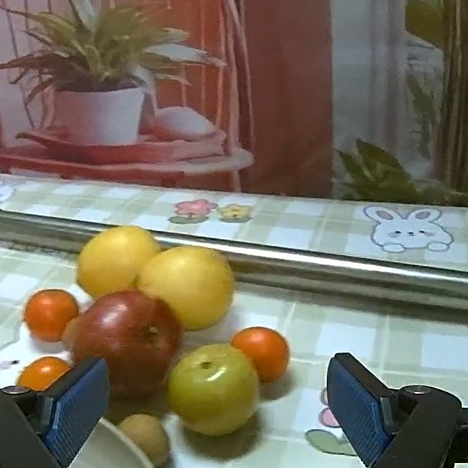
[request] Of the red apple and the green plum, how many sit further right in the photo than the green plum: one or none?
A: one B: none
[reply] B
[request] Mirror the photo across its vertical centre line. From the red apple, which way is the green plum now, right or left?
A: left B: right
[reply] A
